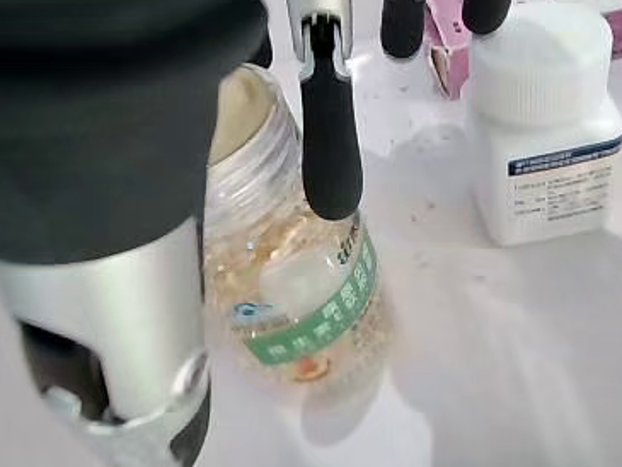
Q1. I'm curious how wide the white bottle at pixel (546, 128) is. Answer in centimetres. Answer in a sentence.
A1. The real-world width of the white bottle at pixel (546, 128) is close to 4 centimetres.

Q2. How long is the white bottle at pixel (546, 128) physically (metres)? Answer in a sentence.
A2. In the real world, the longest dimension of the white bottle at pixel (546, 128) is about 0.07 metres.

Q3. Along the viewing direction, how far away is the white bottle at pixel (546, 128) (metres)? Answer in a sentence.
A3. Looking through the camera, the white bottle at pixel (546, 128) is about 0.14 metres away.

